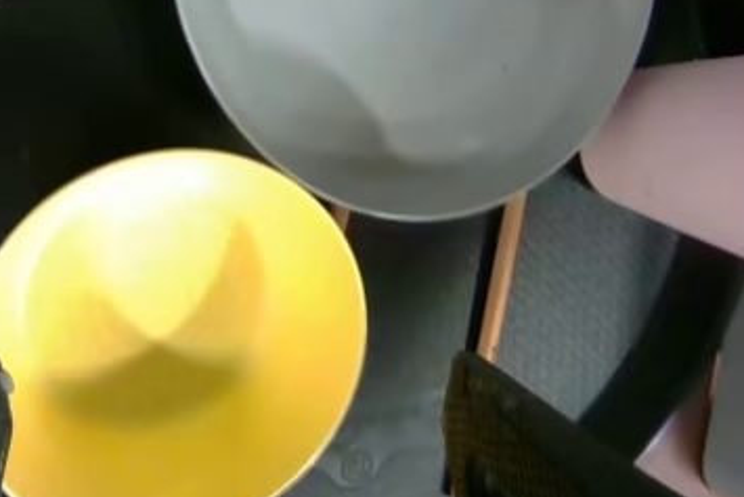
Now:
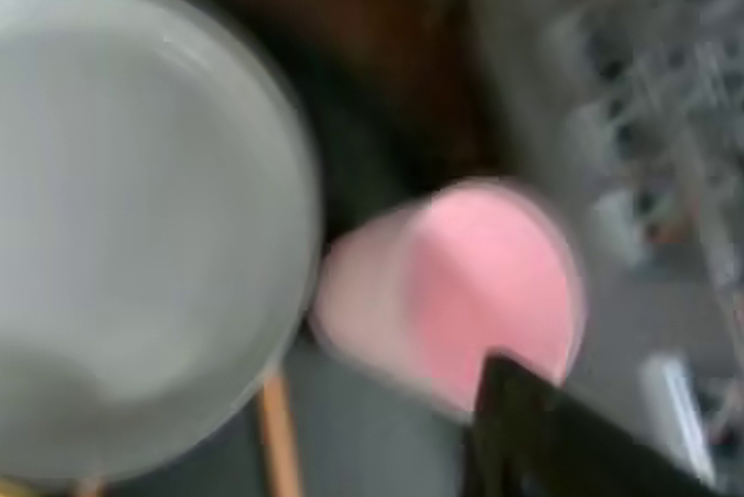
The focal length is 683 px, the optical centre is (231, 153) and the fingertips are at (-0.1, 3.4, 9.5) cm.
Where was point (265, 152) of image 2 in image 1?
out of view
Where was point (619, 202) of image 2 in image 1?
out of view
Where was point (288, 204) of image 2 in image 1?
[626, 12]
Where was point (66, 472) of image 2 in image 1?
[327, 194]
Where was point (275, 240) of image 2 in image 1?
[595, 49]
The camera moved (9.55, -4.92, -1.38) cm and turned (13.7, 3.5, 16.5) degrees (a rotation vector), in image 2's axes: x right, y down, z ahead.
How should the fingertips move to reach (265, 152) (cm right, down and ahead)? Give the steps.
In image 1: out of view, so can't triangulate
Depth ≈ 29.1 cm
Right of the camera = (x - centre x) · depth / focal length = (265 - 231) · 29.1 / 683 = 1.4 cm
Down from the camera = (y - centre y) · depth / focal length = (152 - 153) · 29.1 / 683 = 0.0 cm
Offset = (right, down, depth) - fingertips = (1.4, 0.0, 29.1) - (-0.1, 3.4, 9.5) = (1.5, -3.4, 19.6) cm
Is that point where the fingertips would close? no
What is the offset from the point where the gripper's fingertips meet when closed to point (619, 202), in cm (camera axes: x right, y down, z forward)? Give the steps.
In image 1: out of view, so can't triangulate
Depth ≈ 29.4 cm
Right of the camera ≈ 16.9 cm
Down from the camera ≈ 2.1 cm
Offset = (right, down, depth) - fingertips = (16.9, 2.1, 29.4) - (-0.1, 3.4, 9.5) = (17.0, -1.3, 19.9) cm
Is that point where the fingertips would close? no
